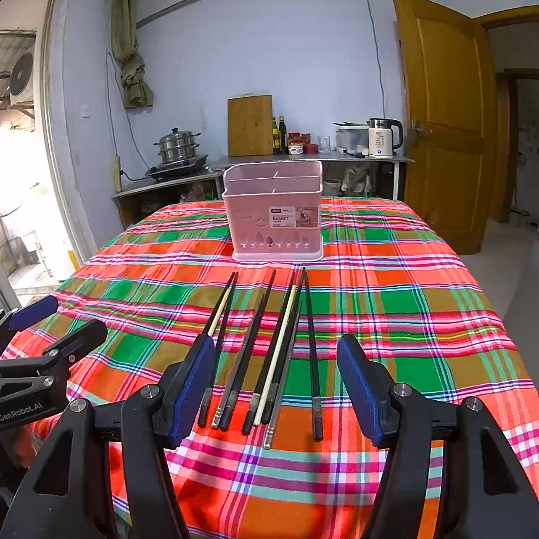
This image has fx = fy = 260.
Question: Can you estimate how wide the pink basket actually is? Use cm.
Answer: approx. 13.8 cm

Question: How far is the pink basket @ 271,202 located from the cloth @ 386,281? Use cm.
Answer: approx. 19.4 cm

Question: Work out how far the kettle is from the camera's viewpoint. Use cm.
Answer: approx. 122.8 cm

